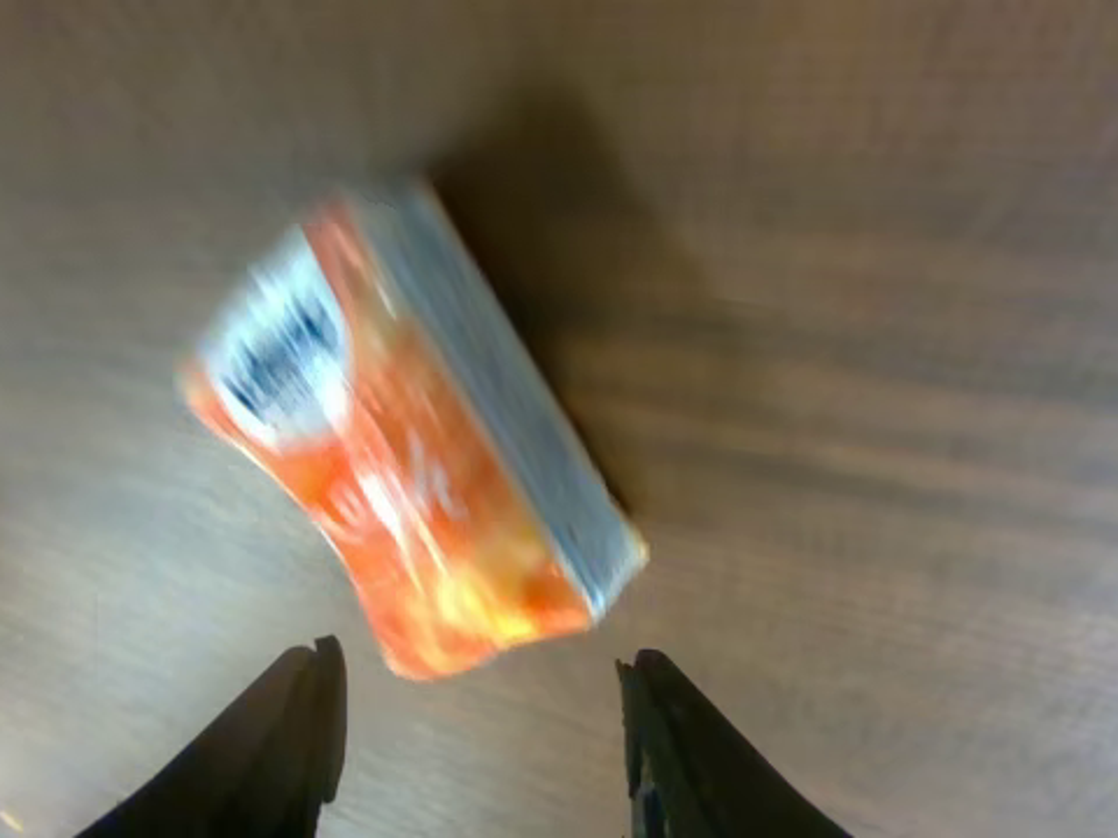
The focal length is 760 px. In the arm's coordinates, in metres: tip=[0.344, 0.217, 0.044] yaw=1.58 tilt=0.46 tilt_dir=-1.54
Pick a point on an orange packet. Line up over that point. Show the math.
Orange packet: at (359, 373)
Where the gripper would land: (535, 584)
Error right in the picture ≈ -0.030 m
Error up in the picture ≈ 0.029 m
Picture right, in the arm's axes = (cos(yaw), sin(yaw)) = (cos(1.58), sin(1.58)) = (-0.009, 1.000)
Picture up, in the arm's axes = (-sin(yaw), cos(yaw)) = (-1.000, -0.009)
Move = error right × picture right + error up × picture up = -0.030 × (-0.009, 1.000) + 0.029 × (-1.000, -0.009) = (-0.029, -0.030) m
Goal = tip + move = (0.344, 0.217) + (-0.029, -0.030) = (0.315, 0.187) m
Distance to move = √((-0.029)² + (-0.030)²) = 0.042 m
Lined up to begin with (within 0.02 m)? 0.042 ≥ 0.02, so no
